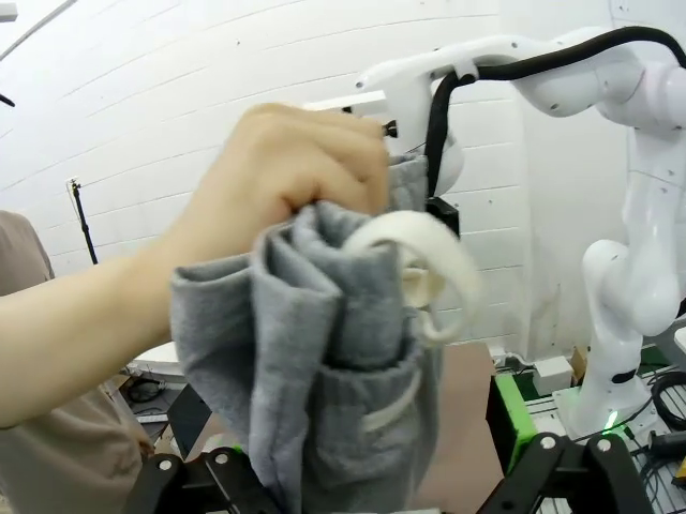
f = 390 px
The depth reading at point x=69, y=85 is 1.7 meters.
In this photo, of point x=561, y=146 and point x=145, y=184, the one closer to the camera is point x=561, y=146.
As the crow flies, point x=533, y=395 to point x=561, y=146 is 1.1 meters.
